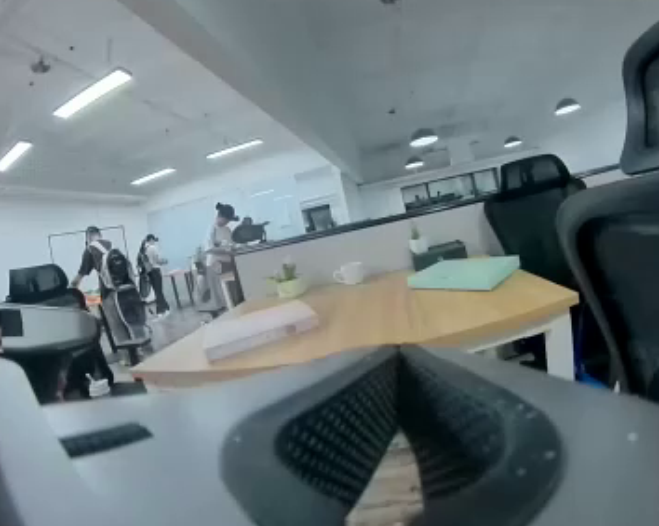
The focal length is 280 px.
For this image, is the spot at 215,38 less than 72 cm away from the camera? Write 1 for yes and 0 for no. 0
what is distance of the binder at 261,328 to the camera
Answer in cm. 82 cm
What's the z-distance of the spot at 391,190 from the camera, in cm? 578 cm
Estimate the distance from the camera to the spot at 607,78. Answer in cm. 286 cm
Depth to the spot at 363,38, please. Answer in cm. 285 cm
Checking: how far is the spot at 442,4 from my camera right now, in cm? 221 cm
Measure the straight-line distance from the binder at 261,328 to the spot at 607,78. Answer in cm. 674 cm
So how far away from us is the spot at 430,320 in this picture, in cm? 66 cm
